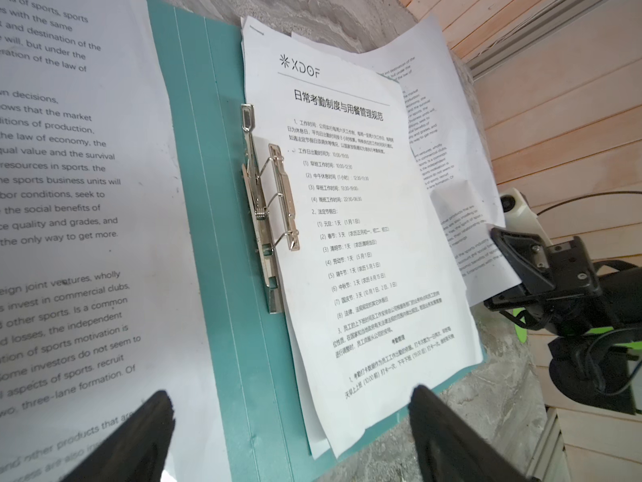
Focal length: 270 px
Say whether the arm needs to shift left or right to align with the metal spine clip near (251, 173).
I'm going with left.
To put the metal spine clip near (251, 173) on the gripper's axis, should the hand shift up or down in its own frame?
It's up in the gripper's frame.
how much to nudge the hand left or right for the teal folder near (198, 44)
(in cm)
Maybe 6.2 centimetres left.
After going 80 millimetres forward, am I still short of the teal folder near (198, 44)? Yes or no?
yes
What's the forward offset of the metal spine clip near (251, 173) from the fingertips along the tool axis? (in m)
About 0.128 metres, forward only.
